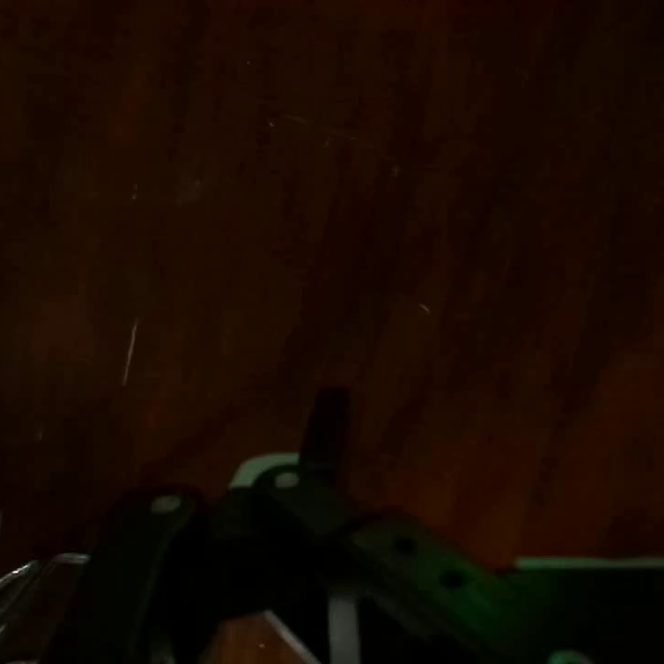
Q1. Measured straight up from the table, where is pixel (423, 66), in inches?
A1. ~0.0 inches.

